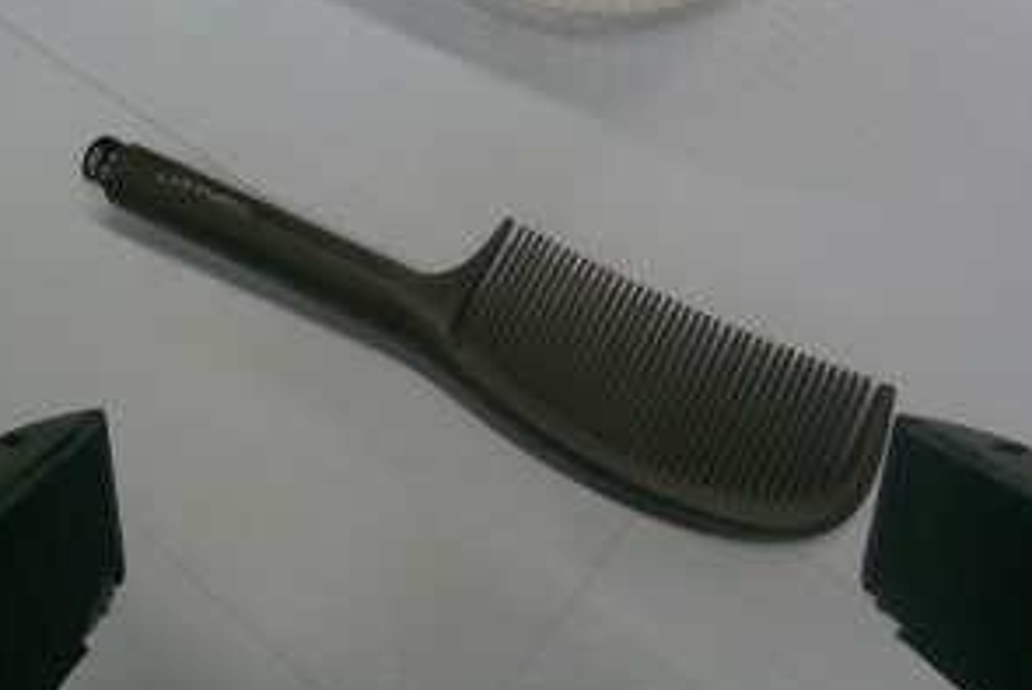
Input: Please compute the straight-line distance between the comb at pixel (722,429) and the handle at pixel (351,278).
Output: Roughly 3.9 inches in a straight line.
Input: Give me the width of the handle at pixel (351,278), please.
Output: roughly 0.7 inches
Input: Give the depth of the comb at pixel (722,429) relative to the camera.
Output: It's 7.1 inches away.
